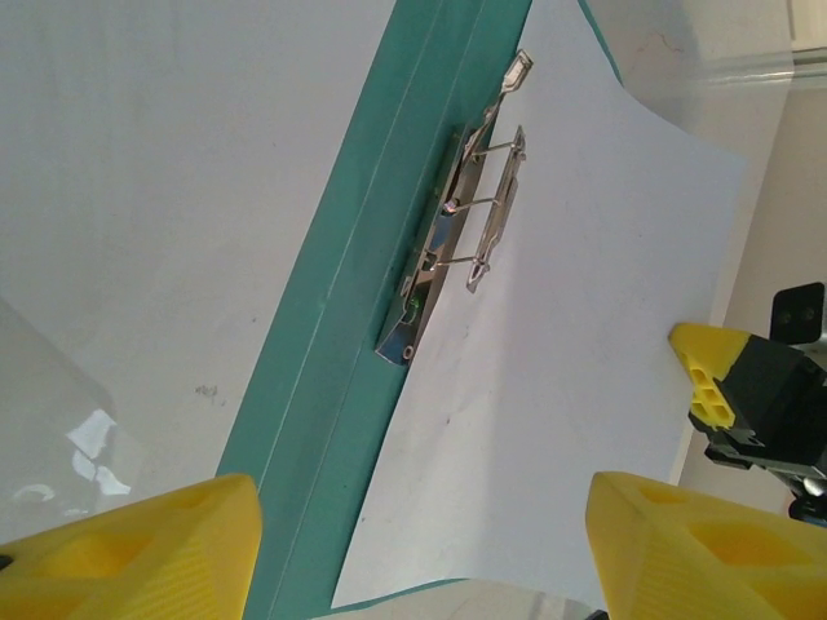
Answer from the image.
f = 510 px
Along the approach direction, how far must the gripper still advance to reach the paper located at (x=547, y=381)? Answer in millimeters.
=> The remaining forward travel before the fingers are even with the paper located at (x=547, y=381) is 195 mm.
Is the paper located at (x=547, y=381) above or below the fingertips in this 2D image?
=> The paper located at (x=547, y=381) appears above the fingertips in the 2D image.
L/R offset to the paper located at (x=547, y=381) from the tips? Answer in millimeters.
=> The lateral move that lines the hand up with the paper located at (x=547, y=381) is 79 mm to the right.
